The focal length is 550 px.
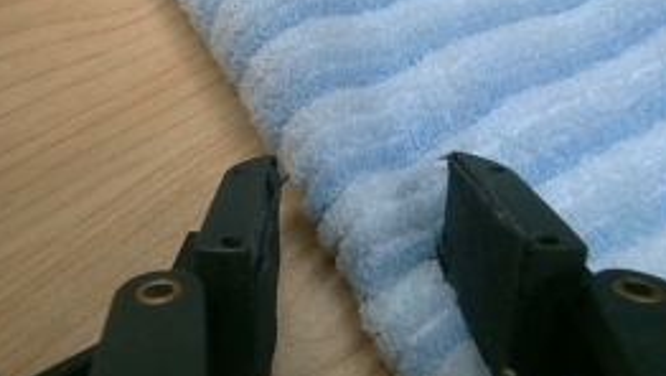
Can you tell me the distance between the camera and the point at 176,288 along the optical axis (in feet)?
0.22

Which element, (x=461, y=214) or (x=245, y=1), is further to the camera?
(x=245, y=1)

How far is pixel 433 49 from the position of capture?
0.413ft

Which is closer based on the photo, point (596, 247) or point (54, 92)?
point (596, 247)

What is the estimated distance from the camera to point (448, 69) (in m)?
0.12

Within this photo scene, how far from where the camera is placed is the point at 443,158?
11.5 centimetres

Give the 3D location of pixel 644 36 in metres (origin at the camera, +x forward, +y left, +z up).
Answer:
(0.137, -0.076, 0.037)

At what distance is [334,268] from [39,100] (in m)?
0.08

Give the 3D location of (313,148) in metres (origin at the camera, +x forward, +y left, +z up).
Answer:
(0.112, 0.004, 0.008)

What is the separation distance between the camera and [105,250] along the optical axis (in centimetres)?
11.1

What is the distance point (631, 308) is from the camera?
0.212 ft

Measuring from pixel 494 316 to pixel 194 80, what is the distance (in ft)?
0.30

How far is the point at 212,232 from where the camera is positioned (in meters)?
0.07

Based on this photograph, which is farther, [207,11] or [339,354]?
[207,11]

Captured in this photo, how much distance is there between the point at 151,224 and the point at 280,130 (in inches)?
1.33

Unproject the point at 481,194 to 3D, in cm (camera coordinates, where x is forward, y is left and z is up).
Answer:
(8.2, -2.2, -0.1)

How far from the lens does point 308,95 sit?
0.12m

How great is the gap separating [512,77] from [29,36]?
0.12 meters

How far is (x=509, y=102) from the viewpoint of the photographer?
4.86 inches

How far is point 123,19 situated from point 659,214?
0.446 ft

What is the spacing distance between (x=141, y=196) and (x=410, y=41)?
6.9cm
